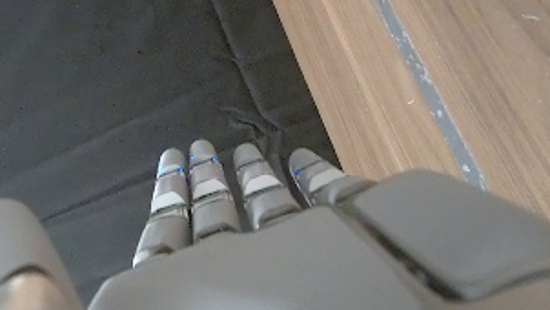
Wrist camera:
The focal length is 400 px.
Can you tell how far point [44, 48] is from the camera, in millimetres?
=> About 620 millimetres
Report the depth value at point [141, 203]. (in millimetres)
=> About 553 millimetres
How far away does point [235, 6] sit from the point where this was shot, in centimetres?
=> About 63.7 centimetres
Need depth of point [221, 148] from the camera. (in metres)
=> About 0.575 metres
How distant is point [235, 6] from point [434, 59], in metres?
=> About 0.403 metres
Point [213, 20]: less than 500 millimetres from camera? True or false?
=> False
